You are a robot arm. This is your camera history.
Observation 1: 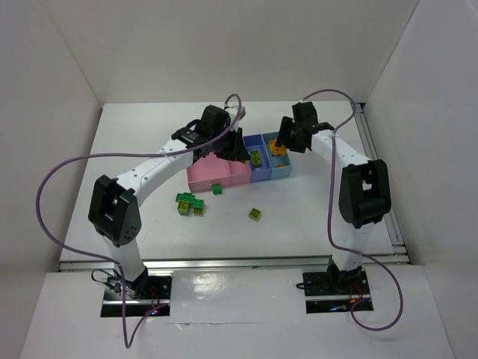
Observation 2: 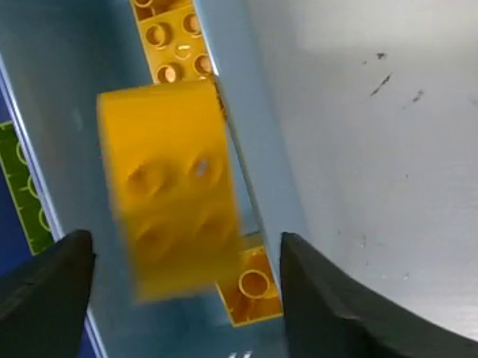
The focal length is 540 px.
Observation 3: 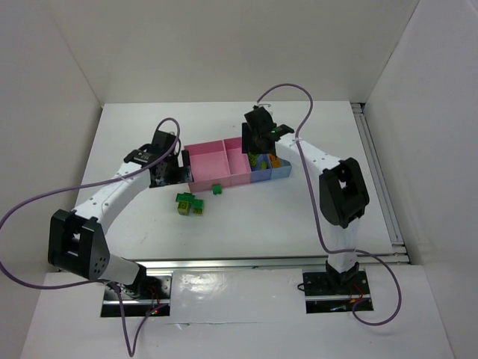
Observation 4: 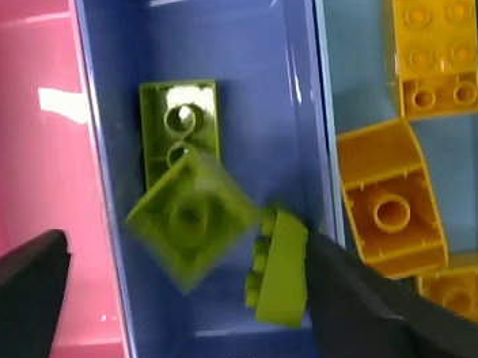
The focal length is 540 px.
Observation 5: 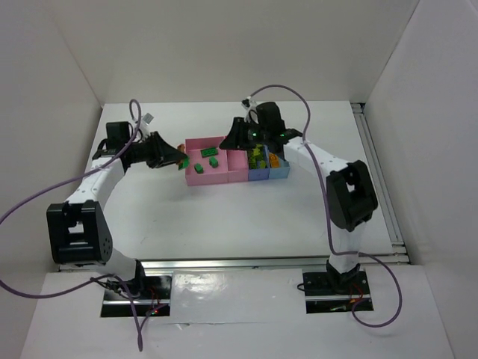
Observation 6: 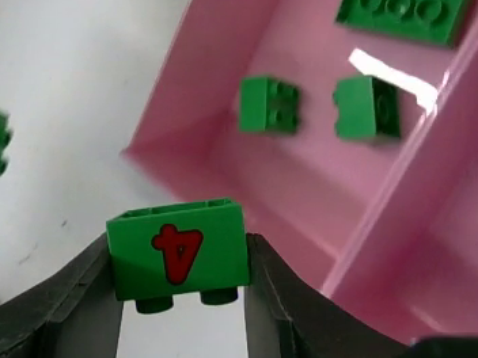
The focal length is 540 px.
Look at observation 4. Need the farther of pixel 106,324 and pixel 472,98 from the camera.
It's pixel 106,324.
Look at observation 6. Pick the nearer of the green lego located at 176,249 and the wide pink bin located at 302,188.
The green lego is closest.
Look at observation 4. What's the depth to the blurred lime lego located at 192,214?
Approximately 198 mm.
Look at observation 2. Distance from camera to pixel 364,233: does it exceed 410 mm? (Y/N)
N.
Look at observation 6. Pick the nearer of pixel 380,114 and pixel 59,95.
Pixel 380,114 is closest.
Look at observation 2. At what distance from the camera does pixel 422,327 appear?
Looks like 85 mm.
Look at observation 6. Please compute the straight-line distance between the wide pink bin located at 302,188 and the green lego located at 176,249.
approx 203 mm
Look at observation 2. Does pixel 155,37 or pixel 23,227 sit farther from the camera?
It's pixel 23,227.
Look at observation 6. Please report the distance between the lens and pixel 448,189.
The depth is 259 mm.
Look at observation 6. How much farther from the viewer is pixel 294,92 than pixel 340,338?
239 mm more distance.
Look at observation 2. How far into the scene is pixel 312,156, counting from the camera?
It's roughly 228 mm from the lens.
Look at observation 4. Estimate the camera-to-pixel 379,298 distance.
97 mm or so.
